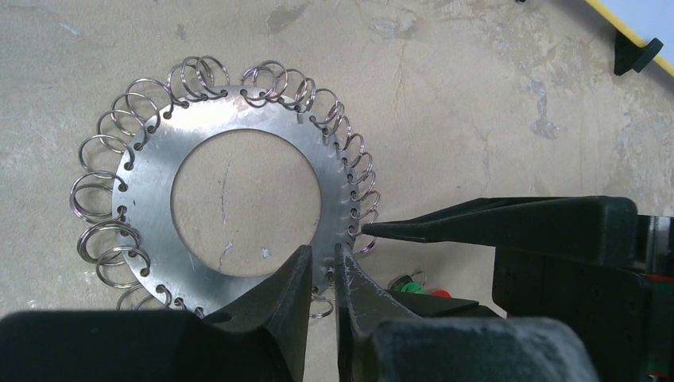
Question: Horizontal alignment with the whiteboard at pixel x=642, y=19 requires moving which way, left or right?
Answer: right

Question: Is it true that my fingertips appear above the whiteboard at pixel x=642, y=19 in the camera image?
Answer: no

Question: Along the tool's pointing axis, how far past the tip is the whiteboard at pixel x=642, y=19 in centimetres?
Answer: 26.3

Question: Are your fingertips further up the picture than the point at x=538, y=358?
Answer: yes

